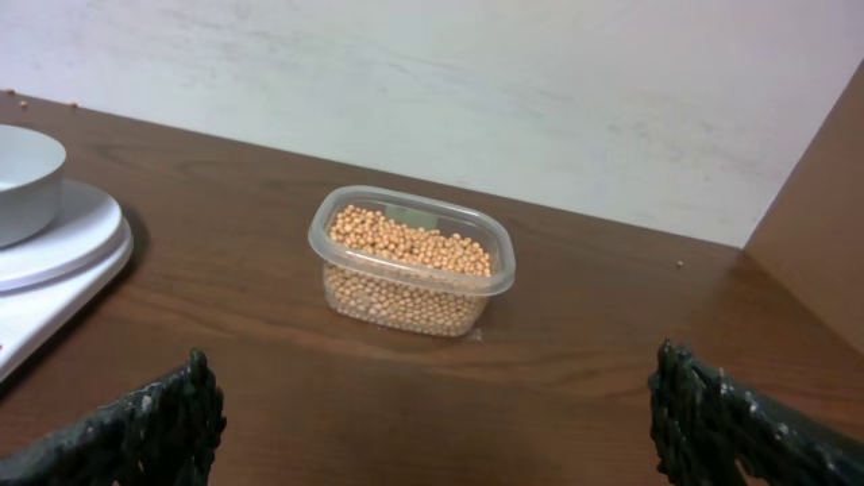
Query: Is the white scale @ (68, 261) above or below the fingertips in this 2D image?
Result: above
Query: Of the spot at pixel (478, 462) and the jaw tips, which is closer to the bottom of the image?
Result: the spot at pixel (478, 462)
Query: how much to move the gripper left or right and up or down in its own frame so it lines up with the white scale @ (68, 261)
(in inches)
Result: 9.2 in to the left; 2.2 in down
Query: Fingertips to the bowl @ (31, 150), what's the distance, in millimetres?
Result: 359 mm
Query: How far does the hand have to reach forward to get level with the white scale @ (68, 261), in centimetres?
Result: 17.5 cm
